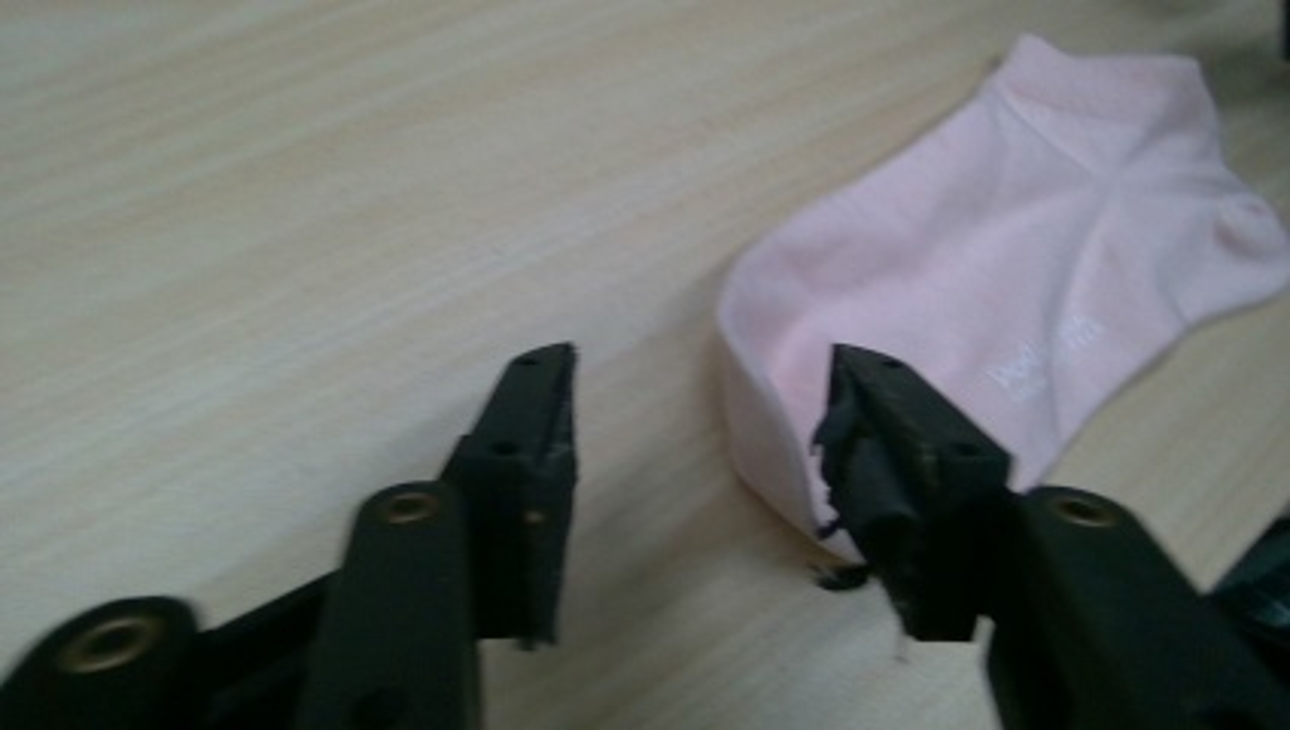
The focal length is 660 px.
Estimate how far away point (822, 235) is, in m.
0.139
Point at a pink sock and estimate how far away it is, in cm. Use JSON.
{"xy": [1017, 260], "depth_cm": 16.6}
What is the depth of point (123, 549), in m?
0.109
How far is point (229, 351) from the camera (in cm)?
12.6
